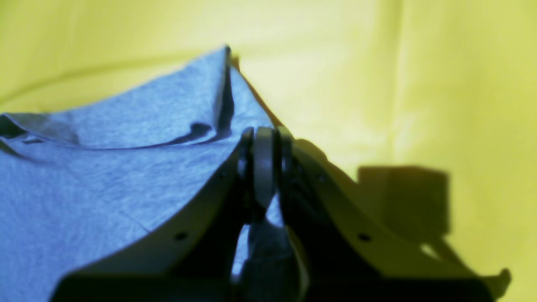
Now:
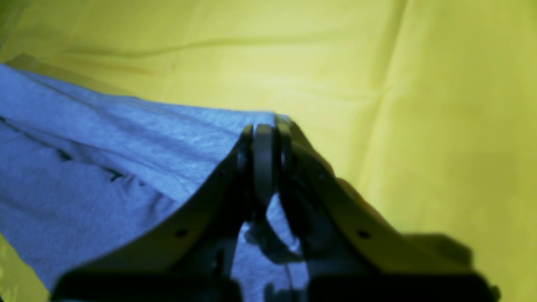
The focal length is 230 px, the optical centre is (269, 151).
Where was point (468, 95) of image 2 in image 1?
[499, 107]
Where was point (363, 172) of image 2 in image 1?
hidden
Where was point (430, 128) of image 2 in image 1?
[453, 173]
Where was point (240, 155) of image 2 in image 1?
on the gripper
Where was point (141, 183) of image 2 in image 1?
out of view
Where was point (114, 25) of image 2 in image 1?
out of view
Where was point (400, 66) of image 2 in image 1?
[384, 74]
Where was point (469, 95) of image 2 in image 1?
[500, 107]
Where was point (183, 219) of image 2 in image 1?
on the gripper
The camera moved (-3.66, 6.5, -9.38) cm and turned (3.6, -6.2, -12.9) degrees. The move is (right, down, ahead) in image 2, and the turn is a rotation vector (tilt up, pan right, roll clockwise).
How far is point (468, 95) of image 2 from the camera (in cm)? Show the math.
In image 1: (499, 107)
Lens distortion: small
With the camera's turn undone = (499, 107) rotated by (-3.6, 6.2, 12.9) degrees = (557, 179)
Parallax in x = 557 − 468 = 89 px
Pixels from centre = 557 − 269 = 288 px
Depth = (focal length × move right − pixels from centre × move ahead) / parallax = (230 × (-3.66) − 288 × (-9.38)) / 89 = (-841.8 − (-2701.44)) / 89 = 1859.64 / 89 = 20.9 cm
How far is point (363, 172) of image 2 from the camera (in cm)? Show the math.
In image 1: hidden, so can't triangulate
Depth ≈ 21.3 cm
